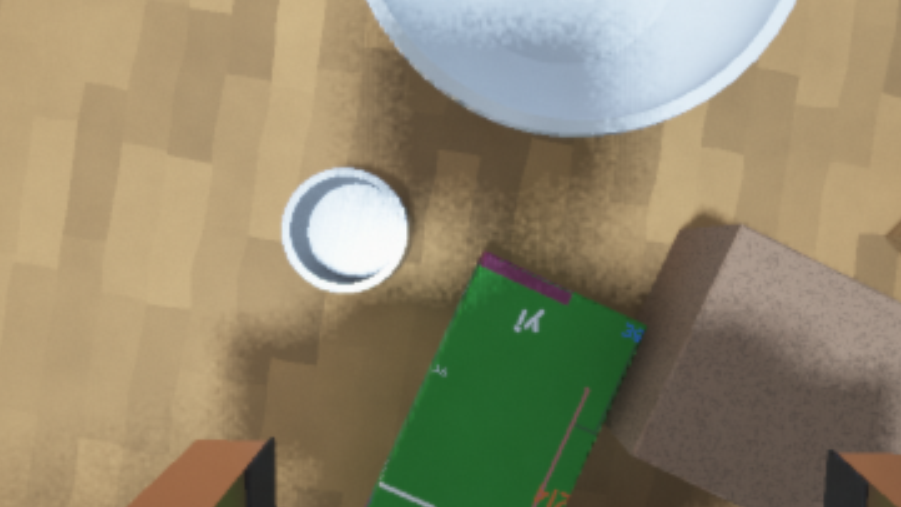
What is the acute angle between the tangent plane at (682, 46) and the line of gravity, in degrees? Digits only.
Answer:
48
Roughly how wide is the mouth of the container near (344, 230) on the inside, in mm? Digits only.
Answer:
31
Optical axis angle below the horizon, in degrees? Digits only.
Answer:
89
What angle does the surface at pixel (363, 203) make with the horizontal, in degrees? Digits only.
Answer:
1
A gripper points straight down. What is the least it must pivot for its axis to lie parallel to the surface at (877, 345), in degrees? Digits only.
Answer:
90
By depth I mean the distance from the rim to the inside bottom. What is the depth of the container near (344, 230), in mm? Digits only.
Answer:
30
